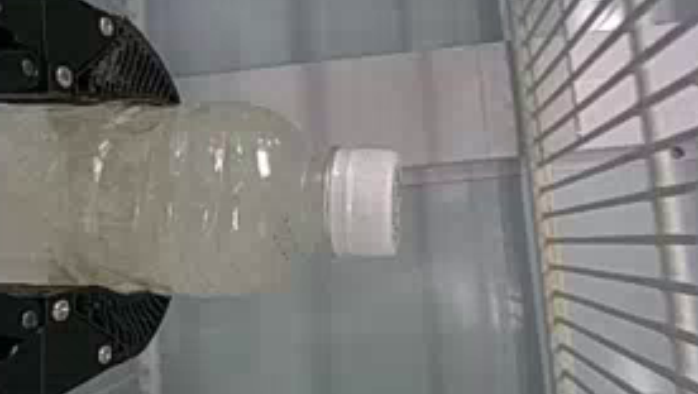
Q1. In three-dimensional space, how far apart are the spot at [385, 208] and the bottle near [241, 198]? Tell me briefly.
A1. Roughly 3.8 cm in a straight line.

Q2. How far are the spot at [342, 334] and the spot at [281, 390] from each other? Tell me briefly.
A2. Somewhere around 5.8 cm.

Q3. Estimate the extra distance from the camera to the spot at [666, 286] compared with the spot at [385, 208]. Tell me briefly.
A3. Just about 5.5 cm.

Q4. How far does the camera sit from the spot at [231, 167]? Answer in a sentence.
A4. It's roughly 14.3 cm from the lens.

